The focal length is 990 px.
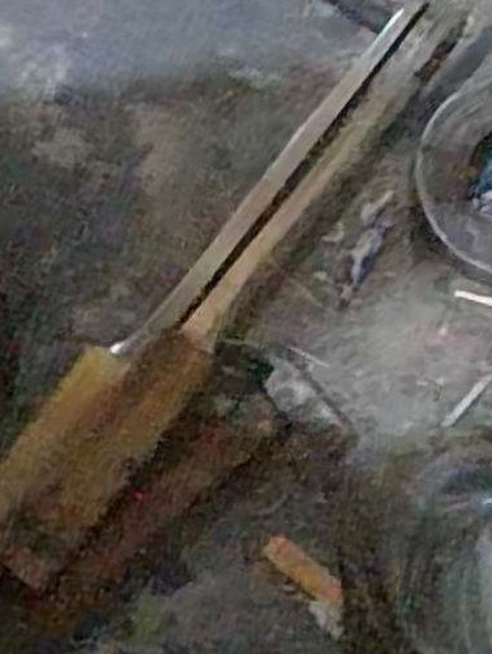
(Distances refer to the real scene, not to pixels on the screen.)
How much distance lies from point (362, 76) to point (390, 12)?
0.140 feet

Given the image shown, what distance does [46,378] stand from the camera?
51.3 centimetres

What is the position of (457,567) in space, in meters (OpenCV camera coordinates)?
(0.106, 0.120, 0.506)

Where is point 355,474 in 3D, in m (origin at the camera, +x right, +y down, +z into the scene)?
(0.056, 0.075, 0.510)

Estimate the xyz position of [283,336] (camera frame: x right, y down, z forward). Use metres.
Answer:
(0.020, 0.005, 0.530)

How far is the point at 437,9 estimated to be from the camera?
55.3 cm

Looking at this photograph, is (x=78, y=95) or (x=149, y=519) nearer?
(x=149, y=519)

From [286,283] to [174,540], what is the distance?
5.66 inches

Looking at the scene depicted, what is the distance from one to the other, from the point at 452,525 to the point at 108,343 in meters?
0.199

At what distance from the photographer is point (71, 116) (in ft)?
1.822

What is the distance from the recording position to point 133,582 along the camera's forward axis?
1.656ft

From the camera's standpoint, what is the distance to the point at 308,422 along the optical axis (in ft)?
1.646

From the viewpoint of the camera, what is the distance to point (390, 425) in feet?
1.711

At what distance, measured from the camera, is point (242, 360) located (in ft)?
1.668

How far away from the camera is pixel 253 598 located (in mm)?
509

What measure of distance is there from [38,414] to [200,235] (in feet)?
0.418

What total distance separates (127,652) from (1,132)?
0.283 metres

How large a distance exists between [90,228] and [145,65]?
0.322 feet

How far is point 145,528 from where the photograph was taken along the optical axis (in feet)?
1.657
